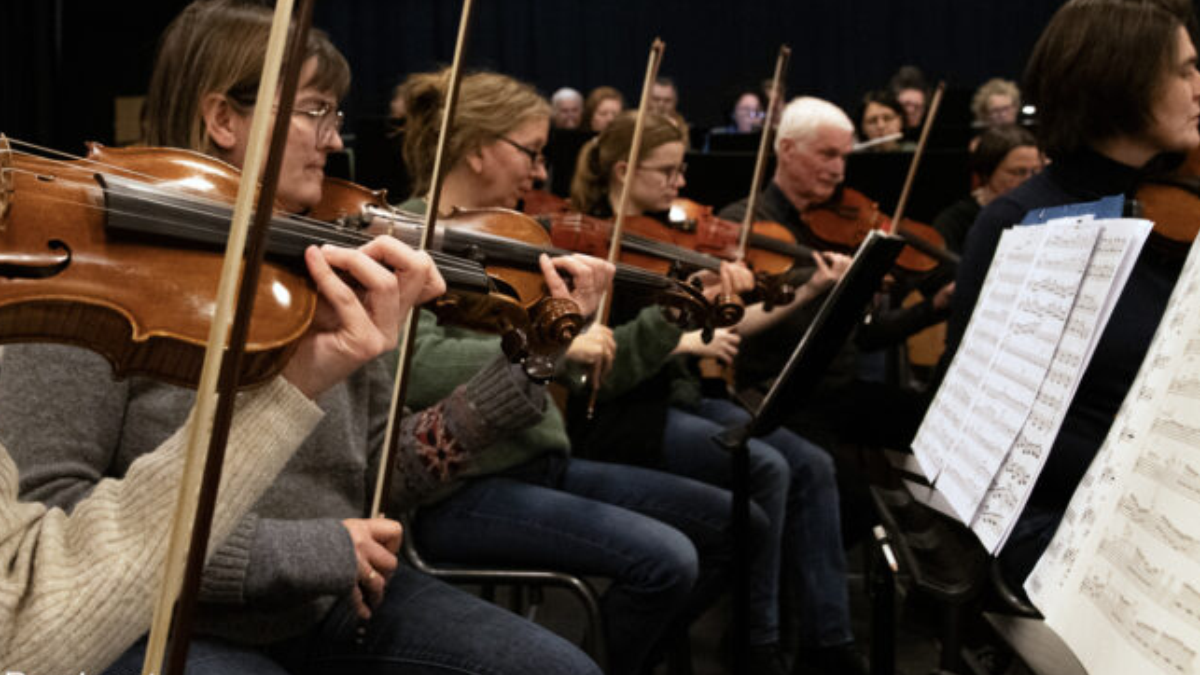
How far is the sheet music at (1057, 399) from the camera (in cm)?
114.2
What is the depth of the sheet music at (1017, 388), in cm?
126.1
